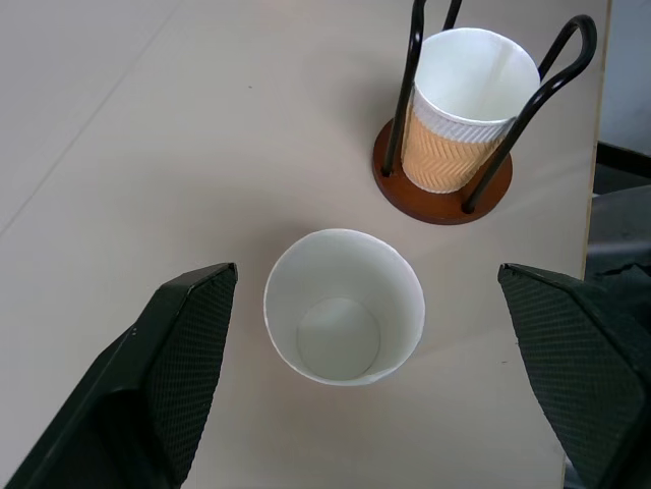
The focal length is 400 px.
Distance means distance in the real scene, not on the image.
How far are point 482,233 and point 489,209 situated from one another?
19 millimetres

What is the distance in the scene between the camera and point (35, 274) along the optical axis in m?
0.27

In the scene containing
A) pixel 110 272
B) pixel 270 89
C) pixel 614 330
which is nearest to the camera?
pixel 614 330

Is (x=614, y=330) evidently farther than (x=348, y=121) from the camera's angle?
No

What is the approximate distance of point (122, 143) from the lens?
1.041 feet

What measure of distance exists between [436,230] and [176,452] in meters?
0.25

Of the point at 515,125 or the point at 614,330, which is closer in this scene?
the point at 614,330

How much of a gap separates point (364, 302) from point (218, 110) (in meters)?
0.20

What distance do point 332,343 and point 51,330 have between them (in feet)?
0.60

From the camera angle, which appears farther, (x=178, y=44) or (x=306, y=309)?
(x=178, y=44)

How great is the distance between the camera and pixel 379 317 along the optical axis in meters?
0.25

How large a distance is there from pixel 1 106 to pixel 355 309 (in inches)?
13.20

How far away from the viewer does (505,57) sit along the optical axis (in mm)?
240

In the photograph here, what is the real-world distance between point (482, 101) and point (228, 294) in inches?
9.24

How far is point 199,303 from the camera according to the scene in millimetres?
80

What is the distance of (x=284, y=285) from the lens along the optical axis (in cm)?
20.7

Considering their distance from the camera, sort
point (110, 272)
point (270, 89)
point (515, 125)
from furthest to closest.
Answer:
point (270, 89) → point (110, 272) → point (515, 125)

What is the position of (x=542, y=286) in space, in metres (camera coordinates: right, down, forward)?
(0.046, 0.009, 0.085)

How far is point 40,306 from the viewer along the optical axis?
262 millimetres

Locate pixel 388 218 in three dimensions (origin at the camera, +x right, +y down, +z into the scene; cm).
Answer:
(4.6, -2.0, 29.7)

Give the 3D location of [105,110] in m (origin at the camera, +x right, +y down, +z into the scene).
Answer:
(-0.183, -0.113, 0.330)

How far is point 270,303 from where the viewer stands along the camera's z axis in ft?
0.63

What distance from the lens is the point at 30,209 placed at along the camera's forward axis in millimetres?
291
